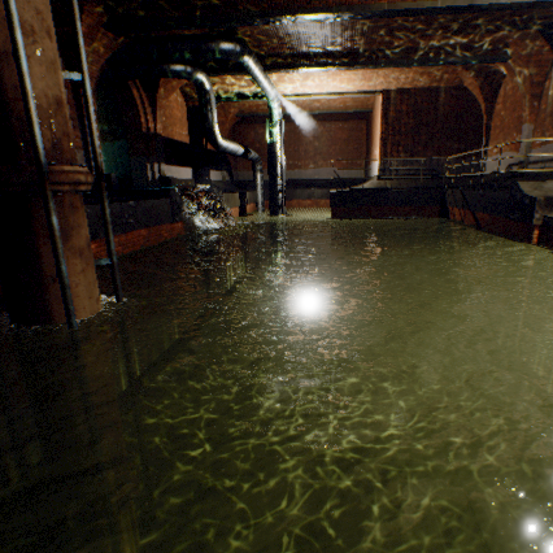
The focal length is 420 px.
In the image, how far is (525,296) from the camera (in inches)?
410

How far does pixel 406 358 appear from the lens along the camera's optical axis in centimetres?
1327

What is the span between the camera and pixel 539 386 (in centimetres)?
918

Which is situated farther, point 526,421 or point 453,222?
point 453,222

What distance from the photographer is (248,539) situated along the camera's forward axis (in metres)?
6.56

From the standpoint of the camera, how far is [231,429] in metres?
9.61

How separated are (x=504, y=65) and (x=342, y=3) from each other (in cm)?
830

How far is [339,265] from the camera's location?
65.4 ft

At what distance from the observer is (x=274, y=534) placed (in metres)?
6.66

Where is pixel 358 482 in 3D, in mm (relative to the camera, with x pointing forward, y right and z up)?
(7669, 1619, -4043)

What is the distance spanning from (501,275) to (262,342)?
8.06 m

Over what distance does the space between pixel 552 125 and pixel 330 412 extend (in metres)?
12.0

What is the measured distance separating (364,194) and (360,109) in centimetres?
868

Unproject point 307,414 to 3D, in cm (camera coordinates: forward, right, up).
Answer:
(1043, 80, -362)

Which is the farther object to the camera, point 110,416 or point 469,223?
point 469,223

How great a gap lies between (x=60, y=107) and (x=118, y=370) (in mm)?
6380

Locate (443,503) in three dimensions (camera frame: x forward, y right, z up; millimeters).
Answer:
(6951, 3011, -4090)

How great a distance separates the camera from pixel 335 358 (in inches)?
530

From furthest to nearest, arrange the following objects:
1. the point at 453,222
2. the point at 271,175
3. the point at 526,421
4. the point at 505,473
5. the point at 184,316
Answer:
the point at 271,175
the point at 453,222
the point at 184,316
the point at 526,421
the point at 505,473

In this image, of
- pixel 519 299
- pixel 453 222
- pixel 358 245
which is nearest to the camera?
pixel 519 299

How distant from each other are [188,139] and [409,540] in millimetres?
19762

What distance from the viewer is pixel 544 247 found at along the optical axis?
9.87 metres

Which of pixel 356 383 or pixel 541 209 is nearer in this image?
pixel 541 209
